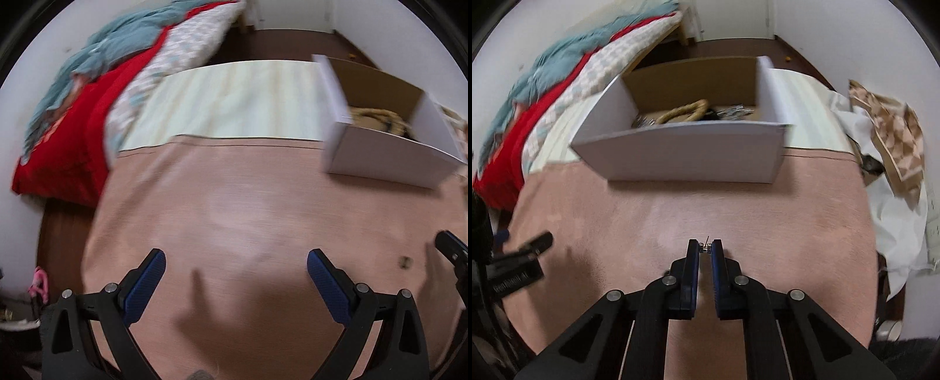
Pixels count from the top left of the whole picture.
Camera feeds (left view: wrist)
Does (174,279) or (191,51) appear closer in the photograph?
(174,279)

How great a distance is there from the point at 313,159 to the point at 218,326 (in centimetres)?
18.6

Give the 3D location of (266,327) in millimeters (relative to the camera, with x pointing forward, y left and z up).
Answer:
(122, -27, -110)

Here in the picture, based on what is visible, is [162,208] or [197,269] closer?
[197,269]

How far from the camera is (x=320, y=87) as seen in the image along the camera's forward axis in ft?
0.695

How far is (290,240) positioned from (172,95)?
29.2cm

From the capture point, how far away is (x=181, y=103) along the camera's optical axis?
247 millimetres

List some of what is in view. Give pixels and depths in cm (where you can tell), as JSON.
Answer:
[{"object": "striped cloth", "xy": [234, 100], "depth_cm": 22.2}, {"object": "pink cloth", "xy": [234, 210], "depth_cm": 16.6}, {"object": "box", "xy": [389, 158]}, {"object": "red cover", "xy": [73, 140]}, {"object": "small dark ring", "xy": [405, 262]}]

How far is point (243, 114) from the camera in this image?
209 mm

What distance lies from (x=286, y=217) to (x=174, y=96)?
26.9 cm

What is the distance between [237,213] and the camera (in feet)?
0.541

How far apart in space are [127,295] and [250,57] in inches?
58.46

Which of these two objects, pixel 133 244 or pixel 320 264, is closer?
pixel 320 264

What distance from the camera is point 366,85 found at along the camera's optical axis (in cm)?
14.7

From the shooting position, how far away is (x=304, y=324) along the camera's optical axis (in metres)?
0.117

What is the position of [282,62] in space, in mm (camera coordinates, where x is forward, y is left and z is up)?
(249, -85, 247)

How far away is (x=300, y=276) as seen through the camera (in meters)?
0.134

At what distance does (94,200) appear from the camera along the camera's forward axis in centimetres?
39.1
